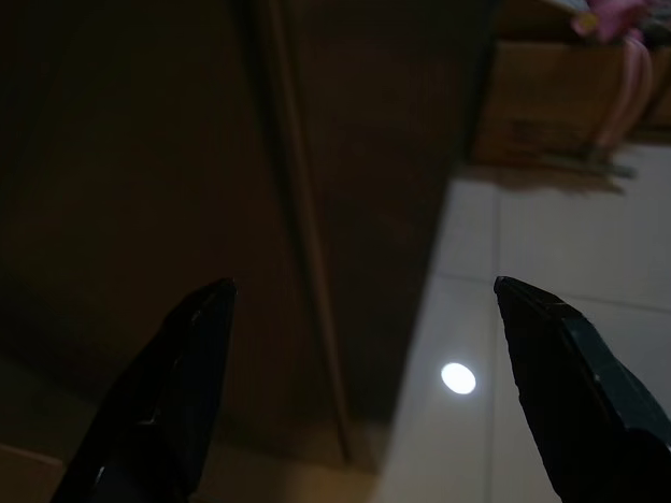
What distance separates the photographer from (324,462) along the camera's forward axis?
81.6cm

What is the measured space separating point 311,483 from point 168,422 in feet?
2.742

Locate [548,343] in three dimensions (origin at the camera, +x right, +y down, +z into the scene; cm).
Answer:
(4.1, 1.8, 8.1)

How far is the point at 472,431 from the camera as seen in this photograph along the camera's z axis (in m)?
0.808

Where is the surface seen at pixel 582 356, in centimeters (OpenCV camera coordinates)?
(4.3, 1.8, 7.3)

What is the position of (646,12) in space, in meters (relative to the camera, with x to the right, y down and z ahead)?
(0.689, -0.530, 0.940)

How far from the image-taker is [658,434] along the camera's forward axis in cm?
6.1

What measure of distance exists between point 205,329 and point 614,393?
0.246 feet

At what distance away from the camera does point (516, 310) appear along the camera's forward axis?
0.317 feet

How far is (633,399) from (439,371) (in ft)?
2.815

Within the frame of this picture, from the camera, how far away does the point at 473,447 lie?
0.793 m

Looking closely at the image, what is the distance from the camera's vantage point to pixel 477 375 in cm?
86.7

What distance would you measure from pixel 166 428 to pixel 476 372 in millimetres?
887

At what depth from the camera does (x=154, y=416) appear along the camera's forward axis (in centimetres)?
6.6

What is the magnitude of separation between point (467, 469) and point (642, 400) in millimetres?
822

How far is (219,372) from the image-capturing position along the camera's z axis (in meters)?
0.098

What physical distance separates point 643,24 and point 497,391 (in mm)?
870

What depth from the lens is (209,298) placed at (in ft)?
0.313
